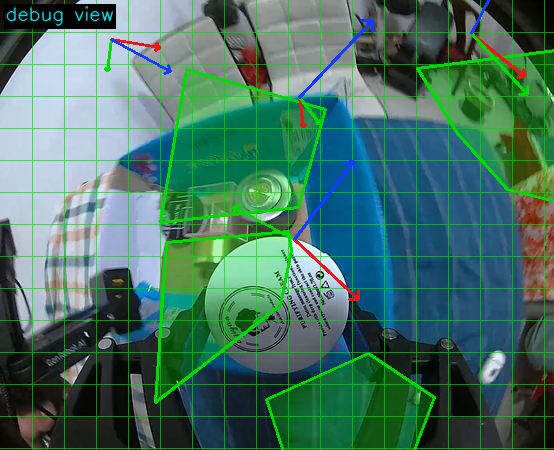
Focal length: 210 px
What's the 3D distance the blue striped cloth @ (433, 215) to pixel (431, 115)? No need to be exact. 138 centimeters
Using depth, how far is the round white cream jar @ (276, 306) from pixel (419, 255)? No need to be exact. 23 centimeters
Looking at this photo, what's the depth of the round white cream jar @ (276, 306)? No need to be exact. 9 centimeters
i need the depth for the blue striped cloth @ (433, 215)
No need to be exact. 23 centimeters
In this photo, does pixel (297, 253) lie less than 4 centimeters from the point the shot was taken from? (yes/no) no
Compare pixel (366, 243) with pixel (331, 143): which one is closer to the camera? pixel (366, 243)
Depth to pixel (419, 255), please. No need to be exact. 22 centimeters
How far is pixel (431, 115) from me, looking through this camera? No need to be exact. 98 centimeters
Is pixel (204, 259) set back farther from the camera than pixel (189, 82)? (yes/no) no
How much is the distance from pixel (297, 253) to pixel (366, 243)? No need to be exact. 9 centimeters
